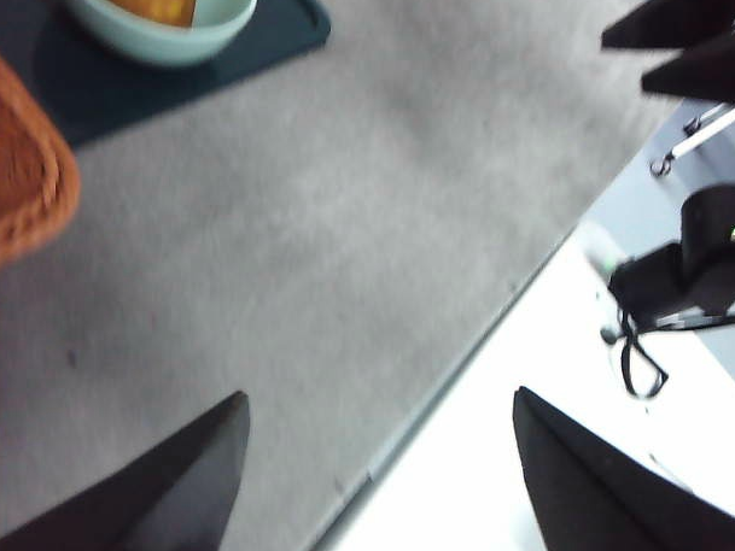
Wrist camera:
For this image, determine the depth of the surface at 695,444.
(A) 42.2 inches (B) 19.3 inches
(B) 19.3 inches

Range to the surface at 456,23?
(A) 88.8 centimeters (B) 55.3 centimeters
(B) 55.3 centimeters

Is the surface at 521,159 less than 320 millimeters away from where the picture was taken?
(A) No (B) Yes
(A) No

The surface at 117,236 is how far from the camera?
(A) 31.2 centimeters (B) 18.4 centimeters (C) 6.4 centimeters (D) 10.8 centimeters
(A) 31.2 centimeters

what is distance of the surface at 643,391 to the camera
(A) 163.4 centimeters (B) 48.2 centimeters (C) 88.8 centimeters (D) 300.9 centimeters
(B) 48.2 centimeters

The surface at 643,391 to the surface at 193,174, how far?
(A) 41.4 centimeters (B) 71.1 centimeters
(A) 41.4 centimeters

